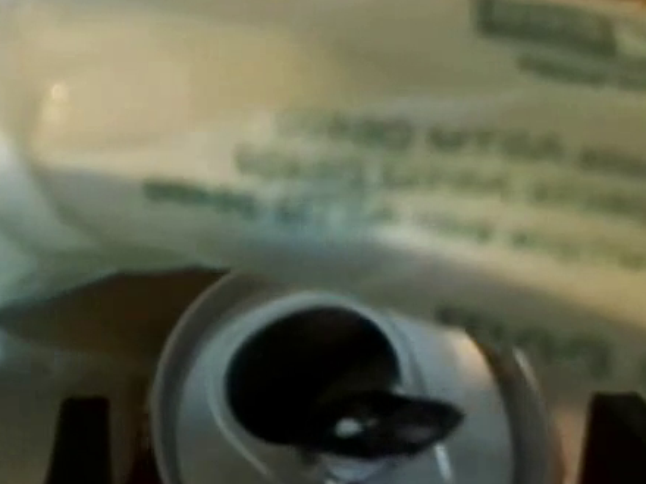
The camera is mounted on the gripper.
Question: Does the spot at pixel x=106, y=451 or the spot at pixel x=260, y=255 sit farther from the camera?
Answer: The spot at pixel x=106, y=451.

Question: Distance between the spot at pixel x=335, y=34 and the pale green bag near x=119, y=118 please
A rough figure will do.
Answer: 2 centimeters.

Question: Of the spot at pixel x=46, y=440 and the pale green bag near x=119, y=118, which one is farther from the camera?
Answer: The spot at pixel x=46, y=440.

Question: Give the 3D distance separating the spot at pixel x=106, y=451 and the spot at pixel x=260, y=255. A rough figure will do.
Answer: 6 centimeters.

